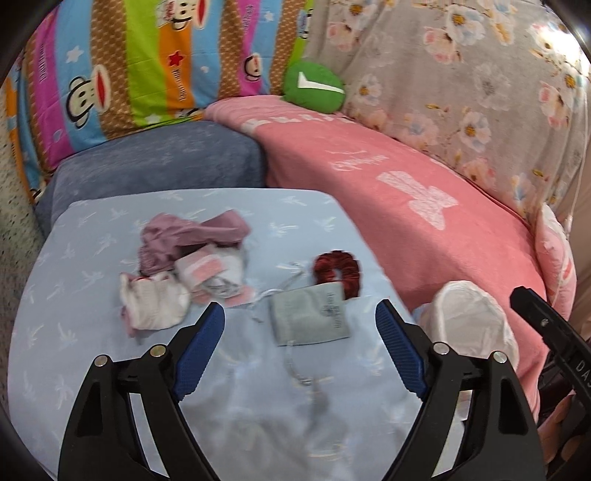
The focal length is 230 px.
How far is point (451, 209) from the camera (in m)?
0.544
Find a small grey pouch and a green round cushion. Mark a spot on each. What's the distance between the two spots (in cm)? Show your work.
Small grey pouch: at (306, 314), depth: about 27.3 cm
Green round cushion: at (310, 86), depth: about 100.2 cm
Offset in the image plane: about 91.9 cm
Depth offset = 100.2 - 27.3 = 72.9 cm
Straight-line distance = sqrt(offset in the image plane^2 + depth offset^2) = sqrt(91.9^2 + 72.9^2) = 117.3 cm
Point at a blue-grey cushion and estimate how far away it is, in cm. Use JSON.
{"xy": [204, 154], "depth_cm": 61.3}
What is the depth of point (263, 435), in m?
0.164
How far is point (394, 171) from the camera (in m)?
0.624
